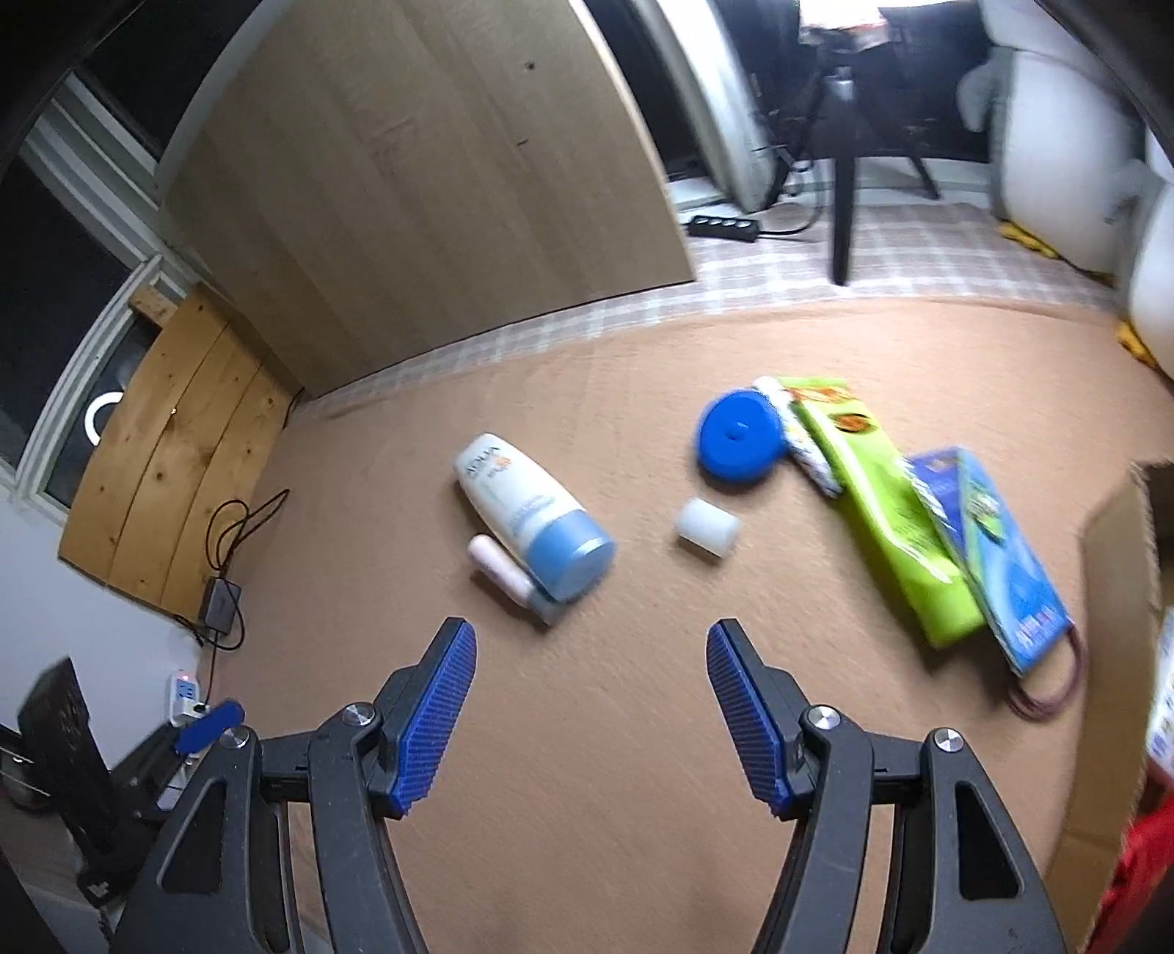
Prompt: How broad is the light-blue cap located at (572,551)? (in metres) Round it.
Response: I'd estimate 0.04 metres.

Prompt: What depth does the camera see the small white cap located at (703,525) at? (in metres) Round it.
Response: It's about 0.21 metres away.

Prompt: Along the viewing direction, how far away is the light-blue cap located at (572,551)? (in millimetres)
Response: 220 millimetres, roughly.

